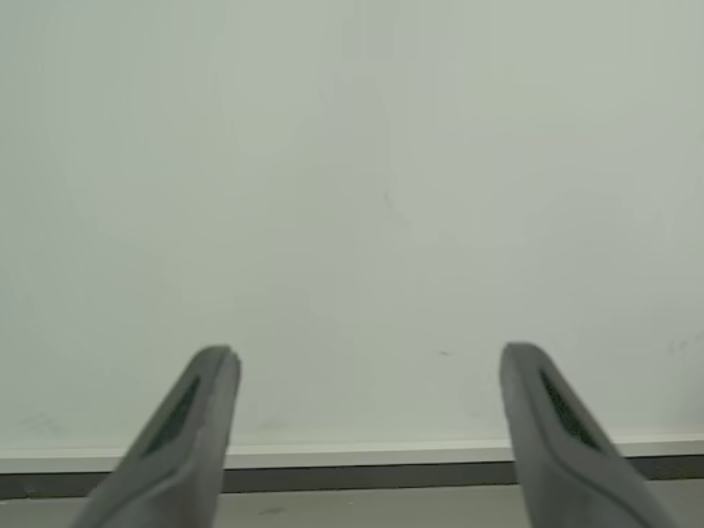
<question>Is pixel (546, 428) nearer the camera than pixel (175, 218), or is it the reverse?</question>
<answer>pixel (546, 428)</answer>
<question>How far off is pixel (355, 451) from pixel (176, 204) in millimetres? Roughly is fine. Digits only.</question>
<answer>361</answer>
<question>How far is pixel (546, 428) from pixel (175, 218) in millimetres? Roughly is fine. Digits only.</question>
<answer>604</answer>
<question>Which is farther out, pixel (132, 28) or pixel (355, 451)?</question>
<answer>pixel (355, 451)</answer>
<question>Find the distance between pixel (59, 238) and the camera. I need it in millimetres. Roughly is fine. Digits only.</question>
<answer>649</answer>
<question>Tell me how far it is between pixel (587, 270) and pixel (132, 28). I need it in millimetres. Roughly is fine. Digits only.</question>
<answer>513</answer>
